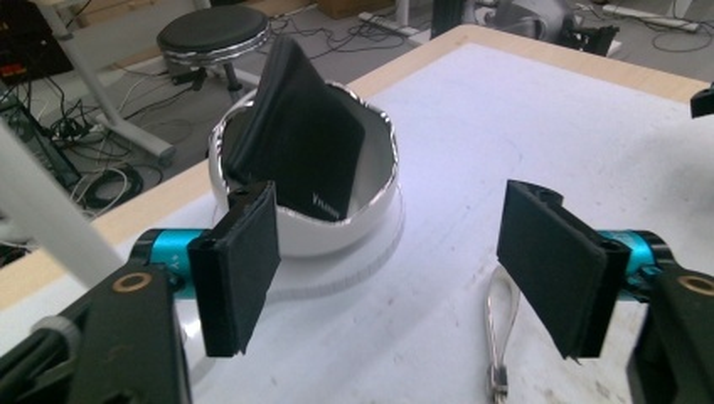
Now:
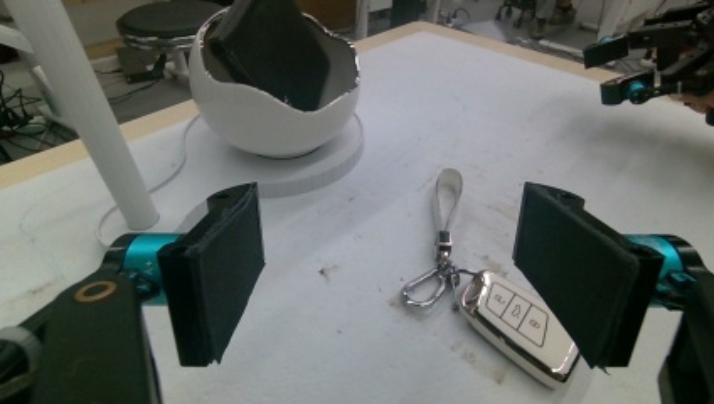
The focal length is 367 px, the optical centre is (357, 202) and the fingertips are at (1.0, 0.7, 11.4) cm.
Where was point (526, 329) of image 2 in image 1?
out of view
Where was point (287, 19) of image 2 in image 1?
[312, 100]
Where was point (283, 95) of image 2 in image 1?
[311, 191]
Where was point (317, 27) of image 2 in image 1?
[347, 95]
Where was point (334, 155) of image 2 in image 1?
[371, 244]
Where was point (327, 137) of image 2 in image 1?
[362, 232]
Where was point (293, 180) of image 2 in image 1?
[326, 283]
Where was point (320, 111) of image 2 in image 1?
[351, 220]
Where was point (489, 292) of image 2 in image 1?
out of view
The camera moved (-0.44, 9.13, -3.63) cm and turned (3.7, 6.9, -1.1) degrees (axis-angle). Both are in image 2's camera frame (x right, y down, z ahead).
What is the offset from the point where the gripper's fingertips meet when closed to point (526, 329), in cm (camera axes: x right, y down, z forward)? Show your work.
In image 1: out of view, so can't triangulate
Estimated depth ≈ 19.9 cm
Right of the camera = (x - centre x) * depth / focal length = (526 - 357) * 19.9 / 367 = 9.2 cm
Down from the camera = (y - centre y) * depth / focal length = (329 - 202) * 19.9 / 367 = 6.9 cm
From the fingertips = (right, down, depth) - fingertips = (9.2, 6.9, 19.9) - (1.0, 0.7, 11.4) = (8.2, 6.2, 8.5) cm
Between the fingers? no
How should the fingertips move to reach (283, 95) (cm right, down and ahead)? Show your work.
In image 1: (311, 191)
Lens distortion: small
With the camera's turn undone = (311, 191) rotated by (-3.7, -6.9, 1.1) degrees = (265, 213)
Parallax in y = 213 - 95 = 118 px
Pixels from centre = 213 - 202 = 11 px
Depth = (focal length * move down - pixels from centre * move ahead) / parallax = (367 * 9.13 - 11 * (-3.63)) / 118 = (3350.71 - (-39.93)) / 118 = 3390.64 / 118 = 28.7 cm
Right of the camera = (x - centre x) * depth / focal length = (283 - 357) * 28.7 / 367 = -5.8 cm
Down from the camera = (y - centre y) * depth / focal length = (95 - 202) * 28.7 / 367 = -8.4 cm
From the fingertips = (right, down, depth) - fingertips = (-5.8, -8.4, 28.7) - (1.0, 0.7, 11.4) = (-6.8, -9.1, 17.3) cm
Between the fingers? no
